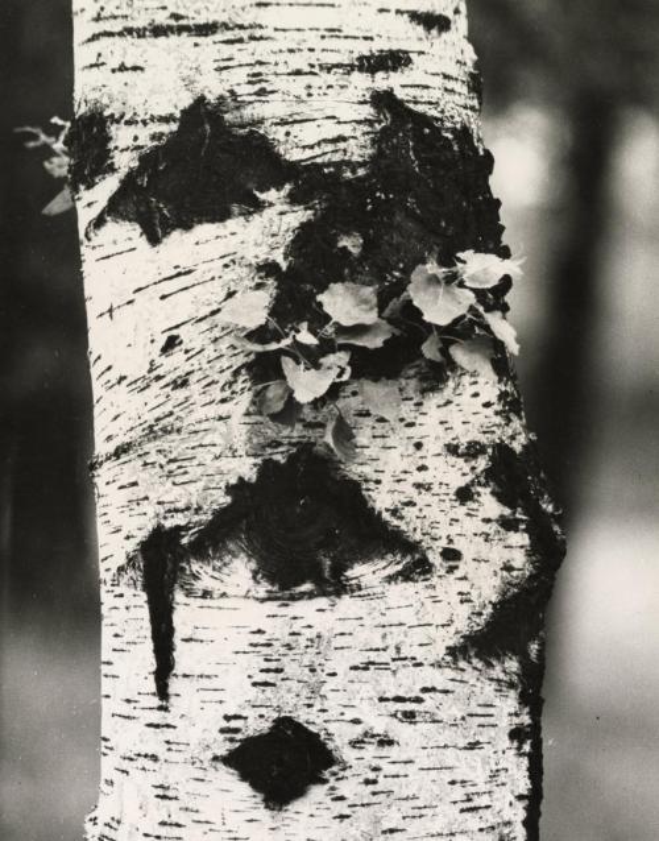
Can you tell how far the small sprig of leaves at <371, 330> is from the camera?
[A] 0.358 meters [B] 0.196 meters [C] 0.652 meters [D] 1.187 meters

D

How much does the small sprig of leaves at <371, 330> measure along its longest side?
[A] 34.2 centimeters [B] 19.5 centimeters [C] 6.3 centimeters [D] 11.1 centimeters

B

